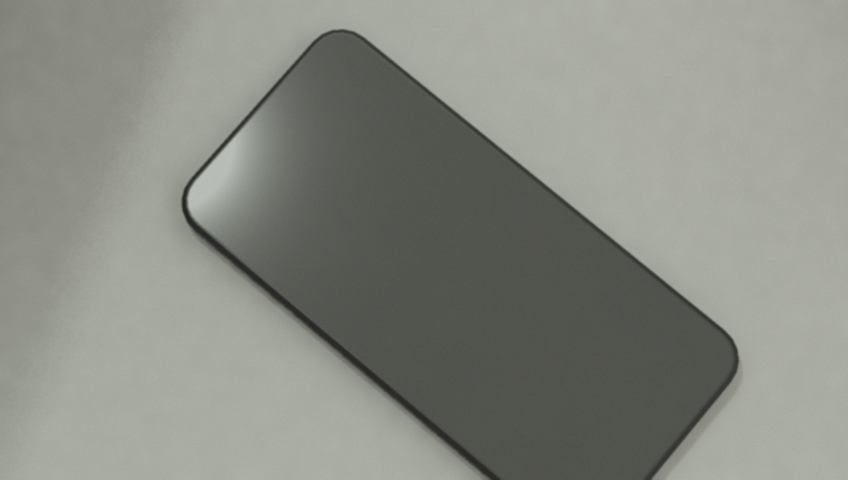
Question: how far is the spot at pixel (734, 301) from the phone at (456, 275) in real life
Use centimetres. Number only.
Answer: 7.6

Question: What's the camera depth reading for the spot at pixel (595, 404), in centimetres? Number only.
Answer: 54.4

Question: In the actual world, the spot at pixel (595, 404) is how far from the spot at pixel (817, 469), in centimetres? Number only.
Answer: 6.2

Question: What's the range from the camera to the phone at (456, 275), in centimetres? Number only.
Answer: 55.1

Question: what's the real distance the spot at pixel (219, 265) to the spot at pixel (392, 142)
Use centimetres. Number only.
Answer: 5.8

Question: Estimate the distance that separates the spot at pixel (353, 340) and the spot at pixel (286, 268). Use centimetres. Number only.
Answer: 2.7

